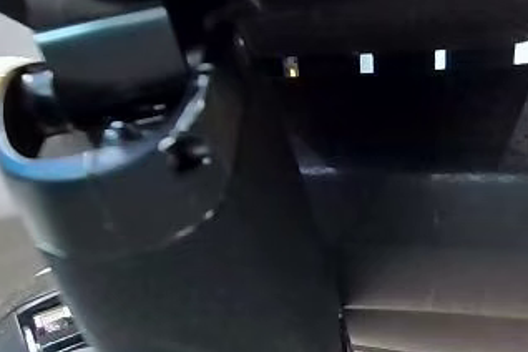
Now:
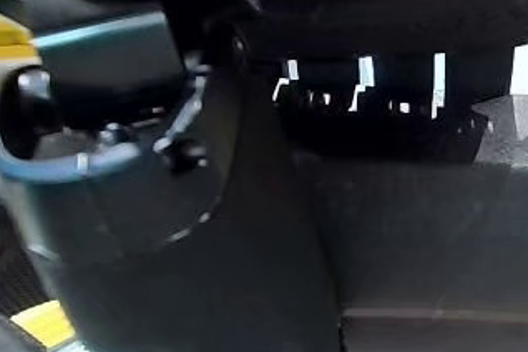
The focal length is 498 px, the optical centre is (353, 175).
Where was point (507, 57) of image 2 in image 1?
on the gripper
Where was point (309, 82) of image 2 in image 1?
moved
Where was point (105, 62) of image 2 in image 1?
on the gripper
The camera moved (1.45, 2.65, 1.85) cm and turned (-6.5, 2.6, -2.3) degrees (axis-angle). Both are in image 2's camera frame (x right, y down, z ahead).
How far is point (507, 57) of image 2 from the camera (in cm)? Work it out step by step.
In image 1: it moves with the camera, so can't triangulate
Estimated depth: about 9.7 cm
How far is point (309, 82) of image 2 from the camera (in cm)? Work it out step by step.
In image 1: it moved, so can't triangulate
Estimated depth: about 10.3 cm
